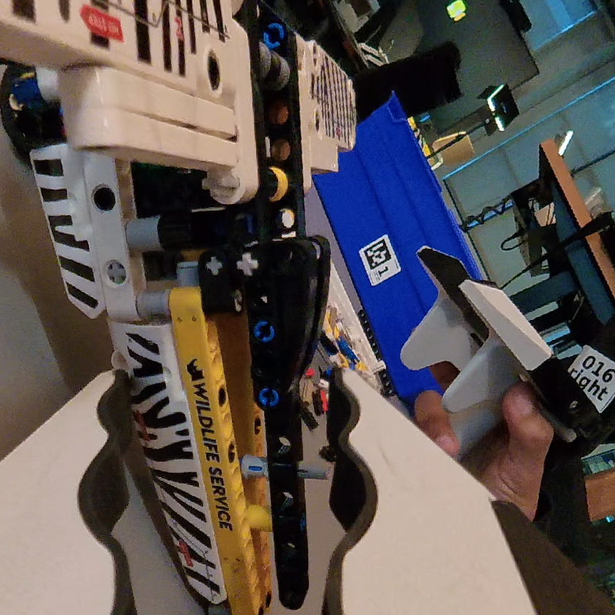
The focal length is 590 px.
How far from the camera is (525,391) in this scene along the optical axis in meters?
0.342

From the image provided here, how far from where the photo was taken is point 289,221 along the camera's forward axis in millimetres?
147

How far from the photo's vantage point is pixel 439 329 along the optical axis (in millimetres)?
367

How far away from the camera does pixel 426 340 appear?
0.368 m

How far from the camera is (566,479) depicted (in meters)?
2.504

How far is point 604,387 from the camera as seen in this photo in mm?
396

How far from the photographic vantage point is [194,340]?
0.428 feet

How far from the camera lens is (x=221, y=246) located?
5.26 inches
